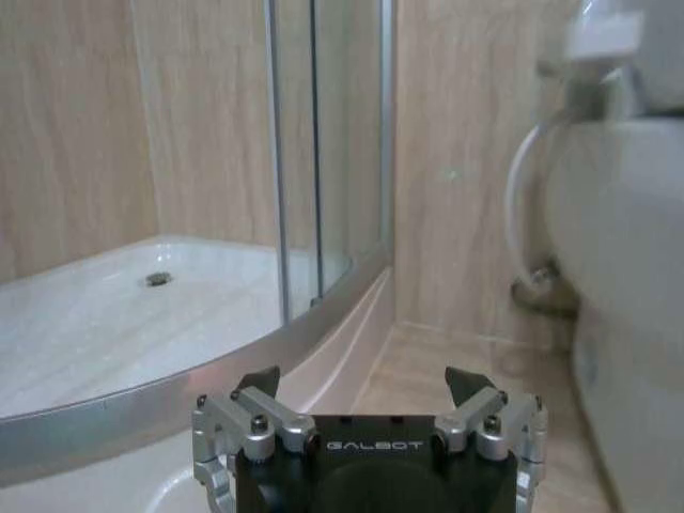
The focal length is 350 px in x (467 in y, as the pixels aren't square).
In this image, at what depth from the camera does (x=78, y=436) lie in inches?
16.22

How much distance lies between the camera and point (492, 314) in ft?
2.986

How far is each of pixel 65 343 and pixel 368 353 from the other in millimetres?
673

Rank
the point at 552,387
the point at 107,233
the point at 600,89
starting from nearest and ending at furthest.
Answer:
the point at 600,89, the point at 552,387, the point at 107,233

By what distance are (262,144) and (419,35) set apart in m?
0.505

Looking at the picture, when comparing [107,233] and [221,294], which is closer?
[221,294]

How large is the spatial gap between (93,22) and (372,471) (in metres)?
1.323

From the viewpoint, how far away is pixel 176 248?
118.1cm

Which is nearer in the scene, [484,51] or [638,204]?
[638,204]

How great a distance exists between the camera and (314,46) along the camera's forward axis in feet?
1.795

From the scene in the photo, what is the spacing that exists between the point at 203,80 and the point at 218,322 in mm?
624

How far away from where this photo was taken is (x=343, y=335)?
682mm

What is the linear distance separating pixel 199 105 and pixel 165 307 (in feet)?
1.699

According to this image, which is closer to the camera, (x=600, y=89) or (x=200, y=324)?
(x=600, y=89)

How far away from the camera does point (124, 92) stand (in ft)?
3.669

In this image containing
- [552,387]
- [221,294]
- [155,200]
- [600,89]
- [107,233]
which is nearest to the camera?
[600,89]

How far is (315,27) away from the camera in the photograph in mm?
543

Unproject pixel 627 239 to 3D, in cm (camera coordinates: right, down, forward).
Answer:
(32.0, -1.8, 39.8)

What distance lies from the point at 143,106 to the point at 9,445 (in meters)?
1.014

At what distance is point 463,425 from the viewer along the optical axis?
0.133 metres

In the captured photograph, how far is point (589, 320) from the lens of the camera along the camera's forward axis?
0.693 m

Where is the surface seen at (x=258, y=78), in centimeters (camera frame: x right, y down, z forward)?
(-26.8, -40.6, 102.7)

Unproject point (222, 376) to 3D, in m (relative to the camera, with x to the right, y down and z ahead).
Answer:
(-0.172, 0.119, 0.475)
